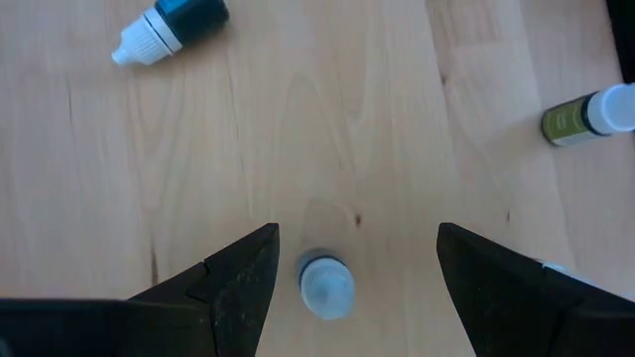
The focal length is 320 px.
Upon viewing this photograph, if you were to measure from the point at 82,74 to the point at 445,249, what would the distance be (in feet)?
0.531

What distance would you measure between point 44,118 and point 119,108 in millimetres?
31

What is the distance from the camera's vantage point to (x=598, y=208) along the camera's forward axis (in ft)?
0.521

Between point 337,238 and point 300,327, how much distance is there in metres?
0.042

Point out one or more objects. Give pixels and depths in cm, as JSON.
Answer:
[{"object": "small bottle", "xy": [325, 286], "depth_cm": 10.6}]

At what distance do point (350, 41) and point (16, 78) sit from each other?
14.6cm

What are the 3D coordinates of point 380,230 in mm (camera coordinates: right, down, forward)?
(27, 22, 147)

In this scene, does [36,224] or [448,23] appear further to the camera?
[448,23]

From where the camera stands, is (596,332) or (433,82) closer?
(596,332)

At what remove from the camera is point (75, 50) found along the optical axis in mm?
138

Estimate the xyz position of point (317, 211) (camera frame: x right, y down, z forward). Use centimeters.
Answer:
(-0.2, 1.3, 14.4)

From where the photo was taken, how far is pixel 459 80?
15.5cm

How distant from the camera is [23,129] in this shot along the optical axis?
5.28 inches

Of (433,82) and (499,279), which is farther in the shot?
(433,82)

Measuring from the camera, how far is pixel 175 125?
140 millimetres

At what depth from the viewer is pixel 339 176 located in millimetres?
146

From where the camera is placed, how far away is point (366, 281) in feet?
0.474

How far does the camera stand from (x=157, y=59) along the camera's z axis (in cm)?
13.5
